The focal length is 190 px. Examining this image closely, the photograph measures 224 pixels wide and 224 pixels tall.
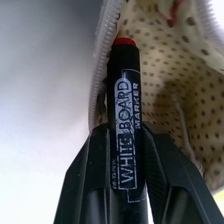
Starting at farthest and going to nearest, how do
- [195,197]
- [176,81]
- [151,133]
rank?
1. [176,81]
2. [151,133]
3. [195,197]

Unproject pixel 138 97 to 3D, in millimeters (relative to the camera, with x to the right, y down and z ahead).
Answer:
(13, -7, 91)

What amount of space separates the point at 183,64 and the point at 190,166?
98 millimetres

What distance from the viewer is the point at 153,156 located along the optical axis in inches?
2.92

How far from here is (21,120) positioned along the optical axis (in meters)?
0.16

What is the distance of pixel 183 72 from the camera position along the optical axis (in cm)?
14.7

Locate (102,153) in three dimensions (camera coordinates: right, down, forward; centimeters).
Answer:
(-0.4, 1.6, 7.2)

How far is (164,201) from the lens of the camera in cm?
6.1

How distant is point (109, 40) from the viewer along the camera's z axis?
0.08 meters

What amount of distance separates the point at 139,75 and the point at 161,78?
7.0cm

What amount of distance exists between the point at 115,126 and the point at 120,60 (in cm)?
3.2

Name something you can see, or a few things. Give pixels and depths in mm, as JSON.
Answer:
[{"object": "black whiteboard marker", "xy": [125, 93], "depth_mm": 89}]

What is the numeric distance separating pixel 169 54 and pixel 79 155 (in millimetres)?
103

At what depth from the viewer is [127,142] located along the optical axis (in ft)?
0.29

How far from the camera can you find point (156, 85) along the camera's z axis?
16.1 centimetres

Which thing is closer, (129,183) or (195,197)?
(195,197)

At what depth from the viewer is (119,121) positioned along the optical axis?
0.291 feet

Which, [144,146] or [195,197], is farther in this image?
[144,146]
